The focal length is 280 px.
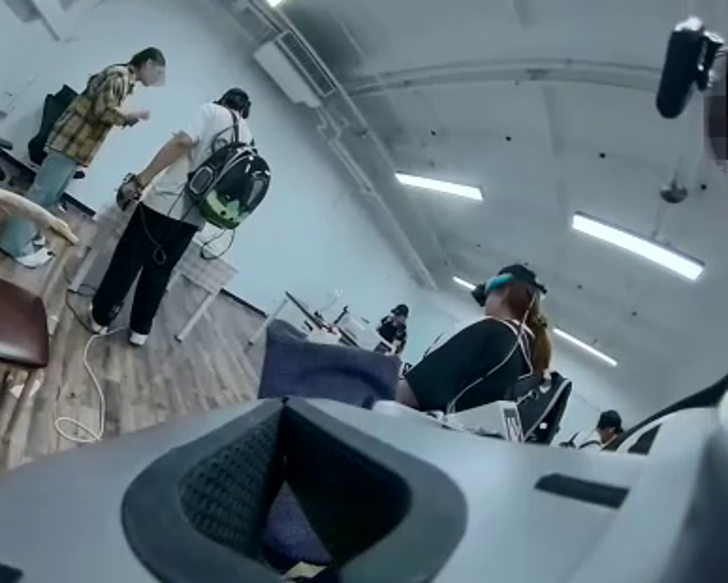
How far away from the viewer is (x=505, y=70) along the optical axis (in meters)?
2.037

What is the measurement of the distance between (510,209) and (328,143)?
2.846 m

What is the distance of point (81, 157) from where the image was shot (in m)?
1.032

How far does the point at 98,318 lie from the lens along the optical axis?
3.790ft

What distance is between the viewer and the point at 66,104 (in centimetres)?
143.7

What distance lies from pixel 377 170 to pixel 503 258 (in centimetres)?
294.2

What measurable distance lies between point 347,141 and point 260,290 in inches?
99.90

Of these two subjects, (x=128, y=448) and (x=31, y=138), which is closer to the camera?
(x=128, y=448)

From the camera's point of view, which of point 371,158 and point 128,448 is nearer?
point 128,448

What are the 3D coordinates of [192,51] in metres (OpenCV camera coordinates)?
(-1.762, -2.755, 2.164)

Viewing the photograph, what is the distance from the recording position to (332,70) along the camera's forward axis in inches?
123.81

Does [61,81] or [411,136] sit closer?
[61,81]

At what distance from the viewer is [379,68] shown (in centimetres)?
280.5

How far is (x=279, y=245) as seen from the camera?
3.954m

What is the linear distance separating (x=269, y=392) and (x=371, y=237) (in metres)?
5.143

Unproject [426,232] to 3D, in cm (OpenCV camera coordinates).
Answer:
(122.8, -113.2, 560.0)

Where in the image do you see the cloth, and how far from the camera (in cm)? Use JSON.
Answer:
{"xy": [324, 371], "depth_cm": 18.5}

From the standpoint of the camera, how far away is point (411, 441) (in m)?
0.083
